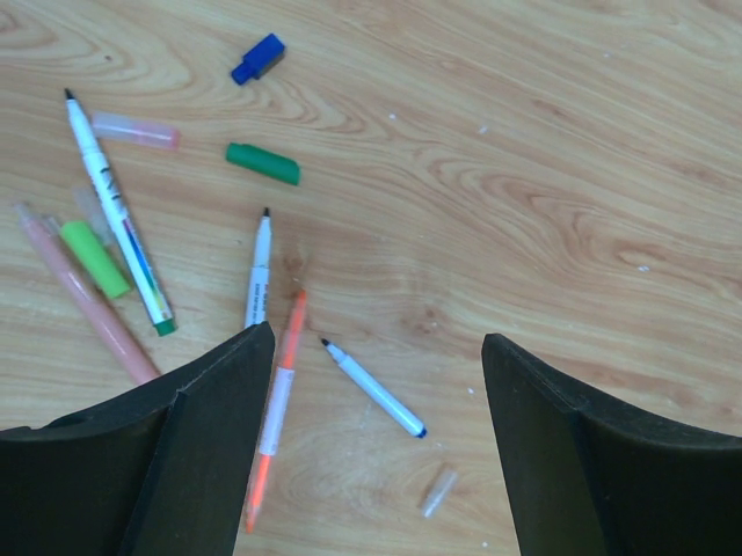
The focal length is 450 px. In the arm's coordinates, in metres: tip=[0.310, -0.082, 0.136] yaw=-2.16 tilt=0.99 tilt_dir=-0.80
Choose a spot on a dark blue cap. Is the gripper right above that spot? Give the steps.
Dark blue cap: at (263, 55)
Going straight down, the gripper lands at: (316, 329)
Error right in the picture: about -0.038 m
Error up in the picture: about 0.152 m
Picture right, in the arm's axes = (cos(yaw), sin(yaw)) = (cos(-2.16), sin(-2.16)) = (-0.556, -0.831)
Picture up, in the arm's axes = (-sin(yaw), cos(yaw)) = (0.831, -0.556)
Move = error right * picture right + error up * picture up = -0.038 * (-0.556, -0.831) + 0.152 * (0.831, -0.556) = (0.147, -0.053) m
New position = tip + move = (0.310, -0.082) + (0.147, -0.053) = (0.457, -0.135) m
Distance to move = sqrt(0.147^2 + (-0.053)^2) = 0.156 m
Lined up (within 0.02 m)? 0.156 >= 0.02, so no
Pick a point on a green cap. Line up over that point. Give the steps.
Green cap: at (251, 156)
Going straight down, the gripper lands at: (316, 329)
Error right in the picture: about -0.042 m
Error up in the picture: about 0.095 m
Picture right, in the arm's axes = (cos(yaw), sin(yaw)) = (cos(-2.16), sin(-2.16)) = (-0.556, -0.831)
Picture up, in the arm's axes = (-sin(yaw), cos(yaw)) = (0.831, -0.556)
Move = error right * picture right + error up * picture up = -0.042 * (-0.556, -0.831) + 0.095 * (0.831, -0.556) = (0.102, -0.018) m
New position = tip + move = (0.310, -0.082) + (0.102, -0.018) = (0.412, -0.100) m
Distance to move = sqrt(0.102^2 + (-0.018)^2) = 0.104 m
Lined up before moving (within 0.02 m)? 0.104 >= 0.02, so no
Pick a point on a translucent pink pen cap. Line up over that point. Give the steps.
Translucent pink pen cap: at (109, 126)
Going straight down, the gripper lands at: (316, 329)
Error right in the picture: about -0.112 m
Error up in the picture: about 0.101 m
Picture right, in the arm's axes = (cos(yaw), sin(yaw)) = (cos(-2.16), sin(-2.16)) = (-0.556, -0.831)
Picture up, in the arm's axes = (-sin(yaw), cos(yaw)) = (0.831, -0.556)
Move = error right * picture right + error up * picture up = -0.112 * (-0.556, -0.831) + 0.101 * (0.831, -0.556) = (0.146, 0.037) m
New position = tip + move = (0.310, -0.082) + (0.146, 0.037) = (0.456, -0.045) m
Distance to move = sqrt(0.146^2 + 0.037^2) = 0.151 m
Lined up before moving (within 0.02 m)? 0.151 >= 0.02, so no
